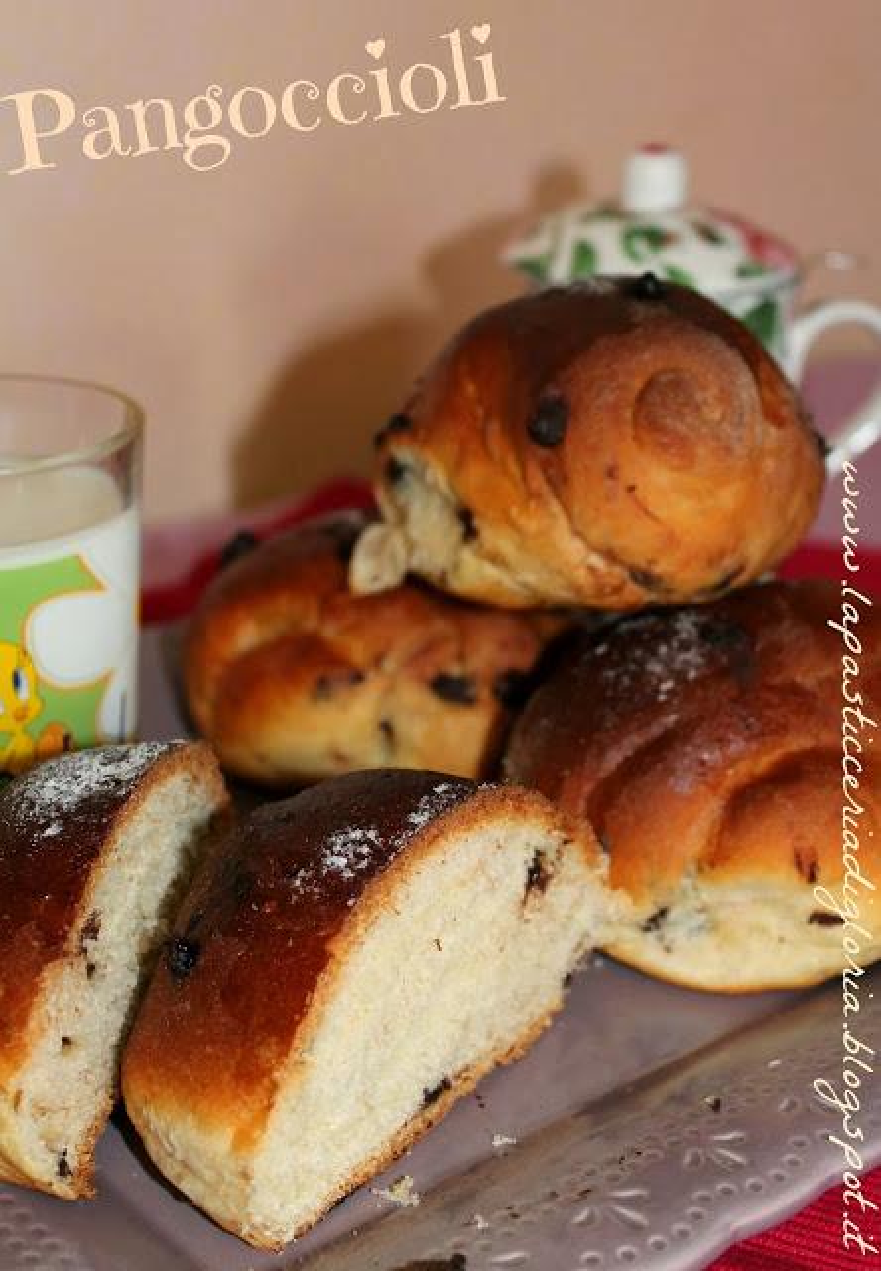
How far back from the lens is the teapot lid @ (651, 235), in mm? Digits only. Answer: 647
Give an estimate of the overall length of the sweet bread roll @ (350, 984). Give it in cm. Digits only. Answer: 9.4
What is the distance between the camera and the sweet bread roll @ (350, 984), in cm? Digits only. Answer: 44.1
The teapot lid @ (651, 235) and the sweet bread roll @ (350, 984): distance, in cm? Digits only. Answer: 27.0
